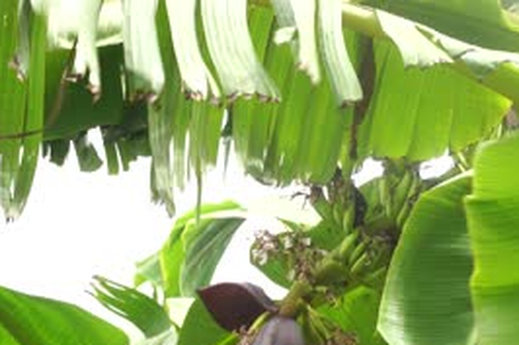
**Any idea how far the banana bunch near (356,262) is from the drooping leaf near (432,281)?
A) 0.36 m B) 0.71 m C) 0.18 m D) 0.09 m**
A

